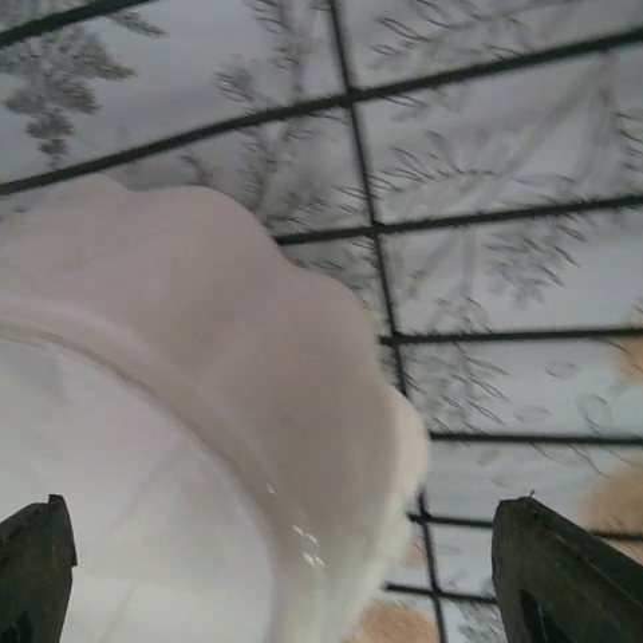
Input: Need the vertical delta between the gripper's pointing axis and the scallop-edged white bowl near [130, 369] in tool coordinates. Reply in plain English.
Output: I'd say 2.3 centimetres up.
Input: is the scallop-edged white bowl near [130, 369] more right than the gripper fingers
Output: No
